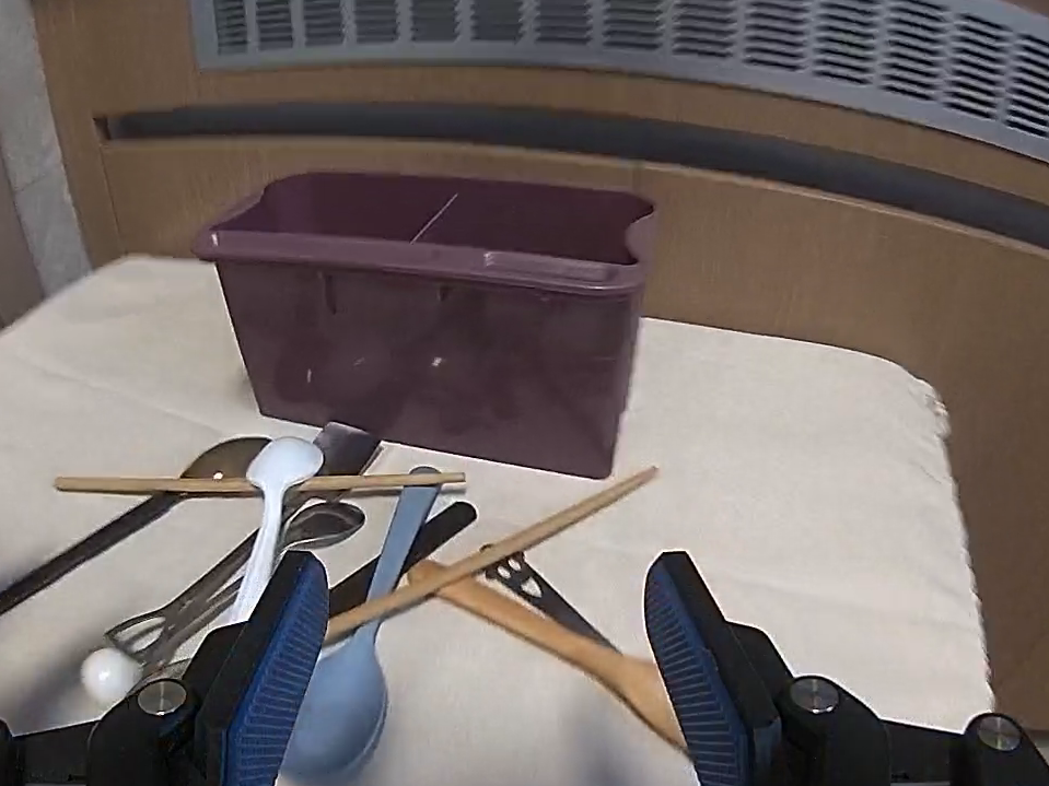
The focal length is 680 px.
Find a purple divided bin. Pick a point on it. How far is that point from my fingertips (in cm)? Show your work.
Where the fingertips would meet: at (488, 573), depth ≈ 12.9 cm
Purple divided bin: at (434, 325), depth ≈ 26.2 cm
Forward = object depth - fingertip depth = 26.2 - 12.9 = 13.3 cm
Right of the fingertips ≈ -2.0 cm
Down from the fingertips ≈ -6.1 cm
Distance = sqrt(forward^2 + right^2 + down^2) = sqrt(13.3^2 + (-2.0)^2 + (-6.1)^2) = 14.8 cm
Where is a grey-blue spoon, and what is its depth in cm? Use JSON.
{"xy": [369, 653], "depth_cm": 21.9}
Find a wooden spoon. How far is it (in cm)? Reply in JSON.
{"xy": [566, 647], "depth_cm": 22.0}
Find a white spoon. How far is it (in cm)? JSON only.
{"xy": [270, 521], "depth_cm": 26.0}
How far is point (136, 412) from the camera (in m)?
0.338
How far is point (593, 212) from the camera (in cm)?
29.1
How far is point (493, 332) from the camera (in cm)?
25.7
